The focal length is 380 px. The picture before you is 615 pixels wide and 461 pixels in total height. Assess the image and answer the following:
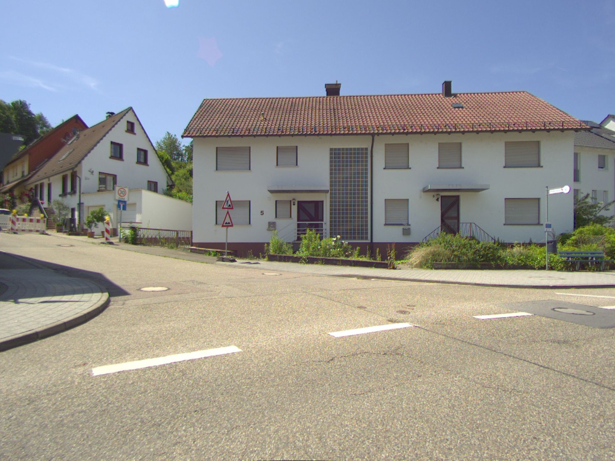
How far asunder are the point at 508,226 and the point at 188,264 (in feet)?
50.9

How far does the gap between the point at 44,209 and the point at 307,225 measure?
2477 centimetres

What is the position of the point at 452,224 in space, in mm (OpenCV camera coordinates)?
(7338, -318, 19404)

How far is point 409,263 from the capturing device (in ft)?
51.0

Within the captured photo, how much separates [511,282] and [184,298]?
30.7 ft

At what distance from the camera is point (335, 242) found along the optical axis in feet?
59.0

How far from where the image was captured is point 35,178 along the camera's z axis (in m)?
32.2

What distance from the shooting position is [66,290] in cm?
715

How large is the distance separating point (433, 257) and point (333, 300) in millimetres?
9040

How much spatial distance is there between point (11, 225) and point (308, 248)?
20.3m

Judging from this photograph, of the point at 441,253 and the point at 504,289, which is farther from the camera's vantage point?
the point at 441,253

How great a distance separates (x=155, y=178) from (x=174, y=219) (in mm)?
8171

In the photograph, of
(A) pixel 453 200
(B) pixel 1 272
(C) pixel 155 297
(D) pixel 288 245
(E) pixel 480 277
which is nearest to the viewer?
(C) pixel 155 297

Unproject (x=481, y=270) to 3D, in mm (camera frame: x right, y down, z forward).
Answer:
(6338, 1392, 14051)

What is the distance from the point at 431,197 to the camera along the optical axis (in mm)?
19519

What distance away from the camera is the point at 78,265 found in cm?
1173

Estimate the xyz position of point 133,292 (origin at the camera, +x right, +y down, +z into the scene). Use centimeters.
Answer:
(-368, 127, 787)

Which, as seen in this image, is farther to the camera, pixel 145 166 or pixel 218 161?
pixel 145 166

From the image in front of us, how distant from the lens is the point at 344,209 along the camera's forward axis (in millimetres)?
19739

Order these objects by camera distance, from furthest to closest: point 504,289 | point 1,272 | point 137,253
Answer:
point 137,253 → point 504,289 → point 1,272

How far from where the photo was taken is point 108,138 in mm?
29011

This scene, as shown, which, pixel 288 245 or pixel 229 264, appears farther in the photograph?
pixel 288 245

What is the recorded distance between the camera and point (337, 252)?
700 inches
